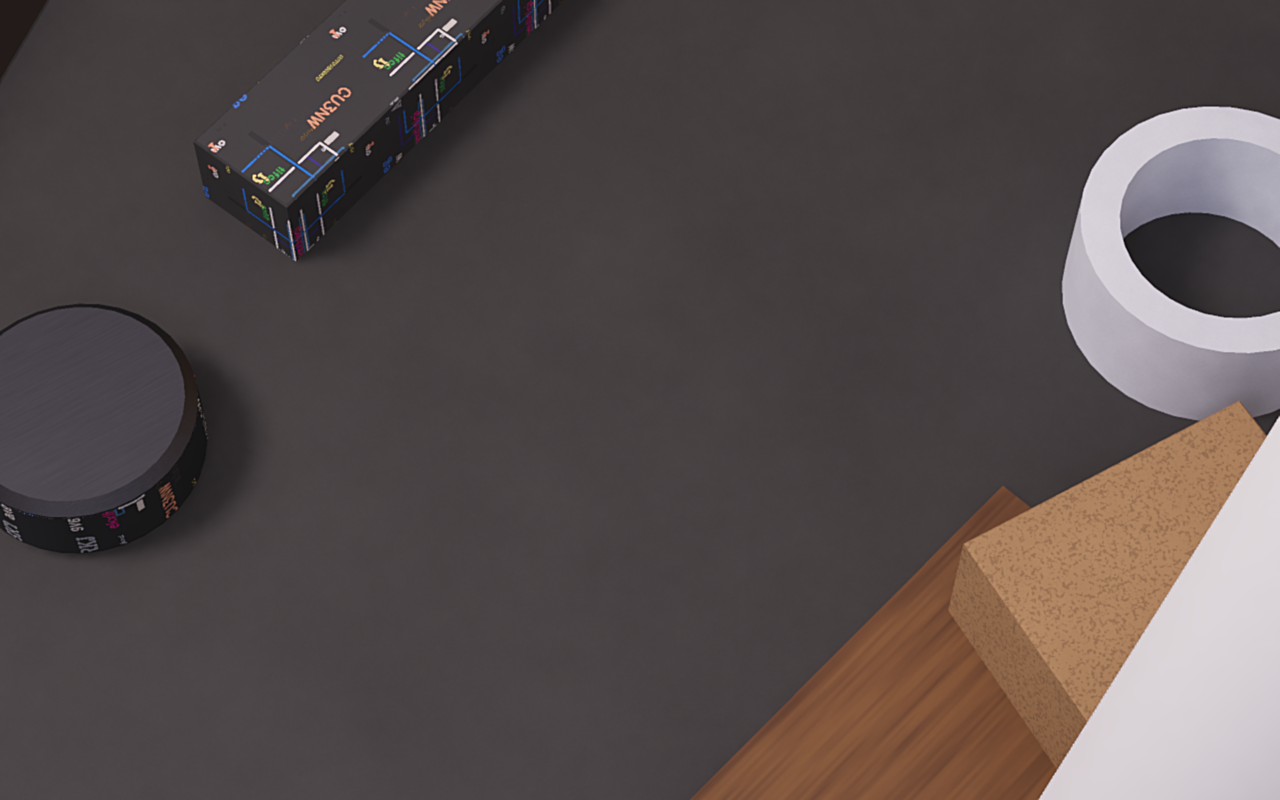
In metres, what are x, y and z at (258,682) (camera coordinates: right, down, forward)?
(-0.129, 0.096, 0.982)

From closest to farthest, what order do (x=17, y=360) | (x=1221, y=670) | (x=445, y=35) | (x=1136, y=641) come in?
(x=1221, y=670) → (x=1136, y=641) → (x=17, y=360) → (x=445, y=35)

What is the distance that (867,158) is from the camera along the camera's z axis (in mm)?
1092

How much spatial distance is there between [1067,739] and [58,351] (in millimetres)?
370

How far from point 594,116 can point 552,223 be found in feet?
0.167

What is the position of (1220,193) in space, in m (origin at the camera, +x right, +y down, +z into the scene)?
(0.214, -0.076, 1.068)

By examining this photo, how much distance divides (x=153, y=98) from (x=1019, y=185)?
0.330 meters

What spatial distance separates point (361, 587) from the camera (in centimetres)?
100.0

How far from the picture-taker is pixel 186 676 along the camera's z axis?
0.983 meters

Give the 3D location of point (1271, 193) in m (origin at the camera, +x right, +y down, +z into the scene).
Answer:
(0.230, -0.075, 1.055)

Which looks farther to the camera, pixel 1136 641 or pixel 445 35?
pixel 445 35

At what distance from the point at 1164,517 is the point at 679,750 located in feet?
0.587

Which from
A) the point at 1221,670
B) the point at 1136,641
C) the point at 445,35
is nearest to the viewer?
the point at 1221,670

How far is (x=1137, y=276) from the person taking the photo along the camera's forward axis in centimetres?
100.9

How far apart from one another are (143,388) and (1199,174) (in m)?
0.389

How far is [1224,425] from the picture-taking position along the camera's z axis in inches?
38.29

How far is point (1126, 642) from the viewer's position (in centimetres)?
93.2

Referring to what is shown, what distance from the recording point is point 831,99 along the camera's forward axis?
110.5cm

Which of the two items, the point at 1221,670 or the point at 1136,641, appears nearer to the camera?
the point at 1221,670

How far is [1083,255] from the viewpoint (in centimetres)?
101.9

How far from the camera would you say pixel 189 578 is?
100.2 centimetres

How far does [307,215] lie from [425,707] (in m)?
0.192

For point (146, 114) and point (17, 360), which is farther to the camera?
point (146, 114)
